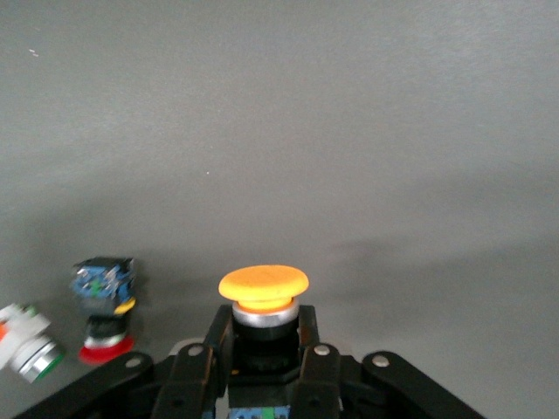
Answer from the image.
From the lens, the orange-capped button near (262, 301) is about 139mm away.
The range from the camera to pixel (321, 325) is 276mm.
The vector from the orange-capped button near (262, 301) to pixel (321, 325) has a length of 154mm.
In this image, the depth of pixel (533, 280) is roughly 256mm.
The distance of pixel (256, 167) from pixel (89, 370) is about 240mm.
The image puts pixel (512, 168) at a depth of 244mm.
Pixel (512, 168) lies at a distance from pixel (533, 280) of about 88mm.
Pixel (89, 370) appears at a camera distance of 303mm.
